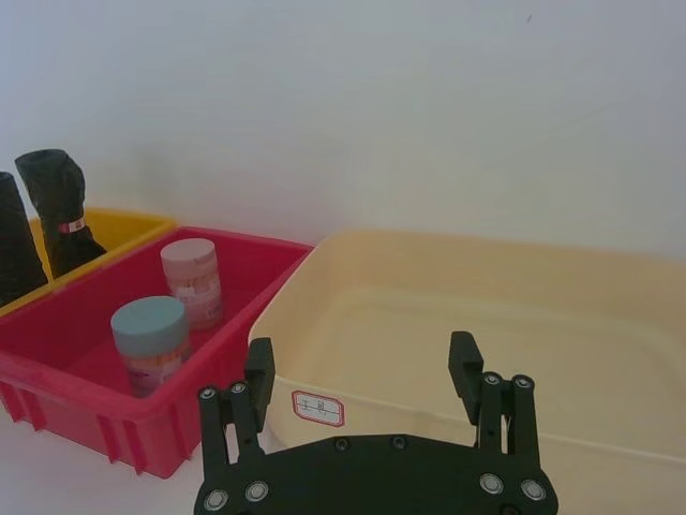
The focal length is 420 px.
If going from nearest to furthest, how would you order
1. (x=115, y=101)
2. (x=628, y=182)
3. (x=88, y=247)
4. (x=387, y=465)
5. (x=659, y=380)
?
(x=387, y=465) → (x=659, y=380) → (x=628, y=182) → (x=88, y=247) → (x=115, y=101)

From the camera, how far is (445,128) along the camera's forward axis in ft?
1.298

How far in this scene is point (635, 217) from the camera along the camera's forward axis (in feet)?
1.224

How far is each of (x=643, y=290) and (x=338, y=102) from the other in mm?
340

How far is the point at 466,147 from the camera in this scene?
15.61 inches

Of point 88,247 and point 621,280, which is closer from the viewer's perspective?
point 621,280

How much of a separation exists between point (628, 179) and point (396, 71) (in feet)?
0.744

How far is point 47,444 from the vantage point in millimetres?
297

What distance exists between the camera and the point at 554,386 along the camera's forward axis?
1.088ft

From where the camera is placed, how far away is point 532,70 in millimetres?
352

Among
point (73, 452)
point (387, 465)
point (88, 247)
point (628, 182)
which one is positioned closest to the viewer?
point (387, 465)

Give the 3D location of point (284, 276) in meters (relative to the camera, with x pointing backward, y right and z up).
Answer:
(-0.374, -0.053, -0.017)

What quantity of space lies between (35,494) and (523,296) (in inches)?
16.72

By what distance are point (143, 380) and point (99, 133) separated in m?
0.358

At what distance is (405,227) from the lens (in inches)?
17.78

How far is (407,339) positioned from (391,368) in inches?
1.70

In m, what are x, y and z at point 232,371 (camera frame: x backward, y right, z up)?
(-0.308, -0.083, -0.084)

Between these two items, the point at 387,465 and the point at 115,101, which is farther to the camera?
the point at 115,101

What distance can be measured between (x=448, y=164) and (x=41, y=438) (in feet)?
1.324

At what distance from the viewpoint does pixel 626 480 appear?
196 mm

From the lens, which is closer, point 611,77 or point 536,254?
point 611,77

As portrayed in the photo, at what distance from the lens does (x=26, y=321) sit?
32.5cm

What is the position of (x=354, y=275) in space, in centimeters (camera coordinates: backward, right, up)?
(-46.9, 1.0, -2.0)
